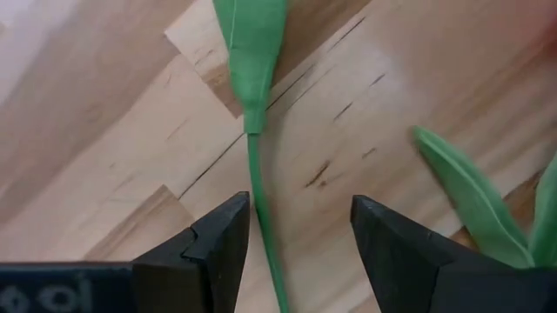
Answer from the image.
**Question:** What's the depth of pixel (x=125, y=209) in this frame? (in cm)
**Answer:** 11.4

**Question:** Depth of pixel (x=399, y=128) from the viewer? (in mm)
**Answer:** 103

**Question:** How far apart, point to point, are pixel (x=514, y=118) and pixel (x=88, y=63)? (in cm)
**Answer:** 16.1

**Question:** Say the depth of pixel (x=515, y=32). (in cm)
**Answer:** 9.6

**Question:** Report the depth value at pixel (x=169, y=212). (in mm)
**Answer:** 113

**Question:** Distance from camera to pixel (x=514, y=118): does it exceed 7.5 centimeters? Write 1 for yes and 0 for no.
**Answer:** 1

